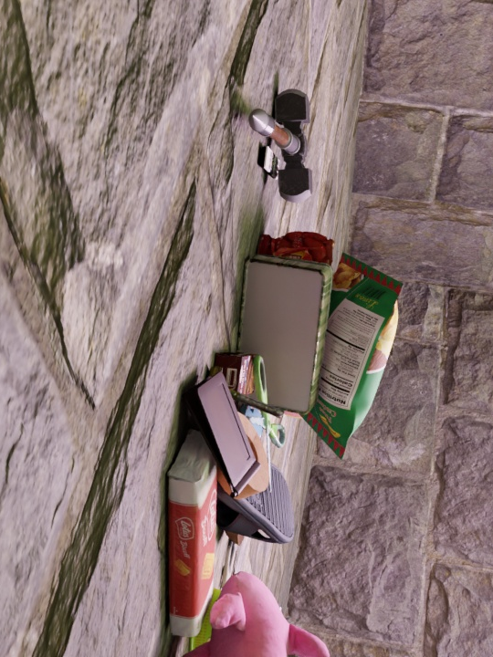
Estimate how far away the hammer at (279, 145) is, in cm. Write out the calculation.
Edges: (284, 90), (288, 201)
Actual size across the view ~ 13.7 cm
Size in pixels = sqrt((288 - 284)**2 + (201 - 90)**2) = 111 px
Focal length ~ 840 px
Depth = focal length * actual size / size in pixels = 840 * 13.7 / 111 = 103.7 cm
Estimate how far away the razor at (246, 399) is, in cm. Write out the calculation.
Edges: (208, 372), (280, 418)
Actual size across the view ~ 9.9 cm
Size in pixels = sqrt((280 - 208)**2 + (418 - 372)**2) = 85 px
Depth = focal length * actual size / size in pixels = 840 * 9.9 / 85 = 97.8 cm
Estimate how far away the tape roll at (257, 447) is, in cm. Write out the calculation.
Edges: (248, 419), (224, 492)
Actual size across the view ~ 8.5 cm
Size in pixels = sqrt((248 - 224)**2 + (492 - 419)**2) = 77 px
Depth = focal length * actual size / size in pixels = 840 * 8.5 / 77 = 92.7 cm
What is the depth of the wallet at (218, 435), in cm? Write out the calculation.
Edges: (194, 384), (245, 486)
Actual size across the view ~ 11.8 cm
Size in pixels = sqrt((245 - 194)**2 + (486 - 384)**2) = 114 px
Depth = focal length * actual size / size in pixels = 840 * 11.8 / 114 = 86.9 cm
